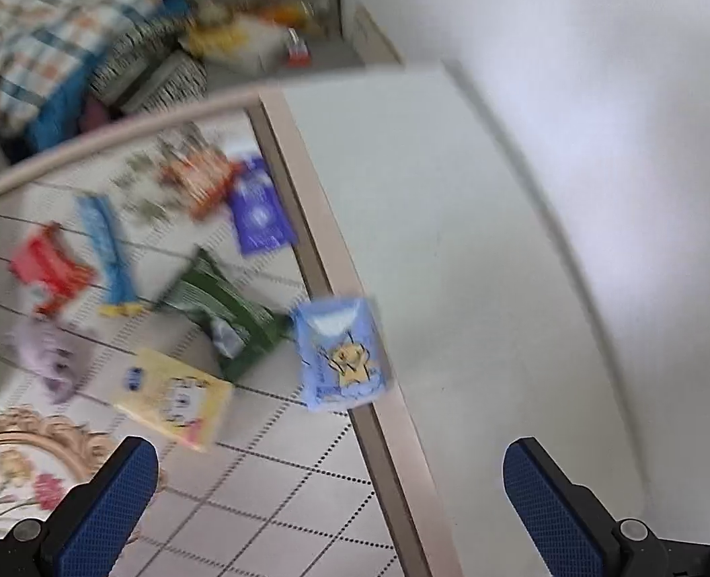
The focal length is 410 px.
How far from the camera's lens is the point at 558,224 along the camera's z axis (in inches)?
20.20

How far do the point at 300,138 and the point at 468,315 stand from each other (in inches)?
11.92

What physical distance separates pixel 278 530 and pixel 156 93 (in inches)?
40.30

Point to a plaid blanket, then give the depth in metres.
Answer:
(58, 47), 0.683 metres

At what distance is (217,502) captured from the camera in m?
0.34

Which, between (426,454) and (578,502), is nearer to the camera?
(578,502)

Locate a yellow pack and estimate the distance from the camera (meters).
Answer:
(176, 400), 0.328 meters

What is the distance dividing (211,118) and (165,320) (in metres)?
0.29

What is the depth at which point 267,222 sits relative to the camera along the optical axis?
446mm

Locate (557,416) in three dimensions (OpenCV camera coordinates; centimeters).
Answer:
(23.5, 14.2, 42.3)

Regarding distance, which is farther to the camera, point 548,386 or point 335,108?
point 335,108

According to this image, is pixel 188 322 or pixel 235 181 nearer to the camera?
pixel 188 322

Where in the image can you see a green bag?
[226, 306]

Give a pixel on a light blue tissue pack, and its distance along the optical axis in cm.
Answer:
(342, 353), 38.7 cm

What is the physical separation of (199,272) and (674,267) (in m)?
0.49

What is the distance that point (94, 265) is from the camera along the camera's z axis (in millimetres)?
406

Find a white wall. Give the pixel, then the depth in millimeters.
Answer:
(637, 134), 342 millimeters

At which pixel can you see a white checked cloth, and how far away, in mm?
[267,538], 332 mm

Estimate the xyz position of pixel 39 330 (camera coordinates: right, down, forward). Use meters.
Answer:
(-0.329, 0.037, 0.342)

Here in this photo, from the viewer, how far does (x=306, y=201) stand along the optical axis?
1.554 ft

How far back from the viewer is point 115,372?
36.8 centimetres

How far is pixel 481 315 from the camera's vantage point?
0.45 m

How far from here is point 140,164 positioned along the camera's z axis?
1.530 feet
